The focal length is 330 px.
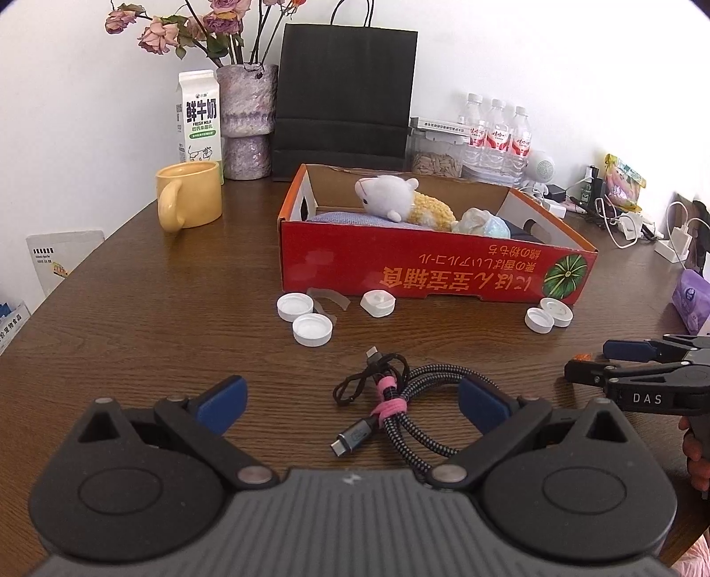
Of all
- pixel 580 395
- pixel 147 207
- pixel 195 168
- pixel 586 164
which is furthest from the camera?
pixel 586 164

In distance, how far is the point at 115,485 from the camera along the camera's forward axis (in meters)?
0.04

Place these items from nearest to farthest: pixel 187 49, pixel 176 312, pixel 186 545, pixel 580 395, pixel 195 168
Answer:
1. pixel 186 545
2. pixel 580 395
3. pixel 176 312
4. pixel 195 168
5. pixel 187 49

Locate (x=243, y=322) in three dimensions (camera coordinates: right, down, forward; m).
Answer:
(-0.089, 0.021, 0.259)

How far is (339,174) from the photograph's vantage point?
45.0 centimetres

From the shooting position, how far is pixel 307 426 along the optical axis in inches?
7.34

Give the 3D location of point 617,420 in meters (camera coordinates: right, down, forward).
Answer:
(0.074, 0.035, 0.066)

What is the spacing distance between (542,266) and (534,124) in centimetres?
60.3

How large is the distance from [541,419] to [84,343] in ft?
1.03

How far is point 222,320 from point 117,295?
0.436 ft

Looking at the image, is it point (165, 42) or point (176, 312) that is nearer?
point (176, 312)

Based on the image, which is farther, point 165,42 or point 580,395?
point 165,42

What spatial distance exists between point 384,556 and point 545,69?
3.055 feet

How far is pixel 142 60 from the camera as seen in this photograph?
20.31 inches

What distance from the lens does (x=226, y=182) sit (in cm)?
60.2

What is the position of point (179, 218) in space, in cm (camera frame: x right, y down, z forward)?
(-22.7, -10.3, 38.3)

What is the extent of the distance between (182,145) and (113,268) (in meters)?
0.32

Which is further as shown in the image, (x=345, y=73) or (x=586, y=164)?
(x=586, y=164)

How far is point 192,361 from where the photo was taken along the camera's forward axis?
0.717 ft

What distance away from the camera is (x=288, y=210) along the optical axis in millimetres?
275

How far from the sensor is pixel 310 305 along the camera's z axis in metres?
0.27

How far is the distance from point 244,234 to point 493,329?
311mm

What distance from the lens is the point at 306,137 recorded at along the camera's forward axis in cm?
57.9
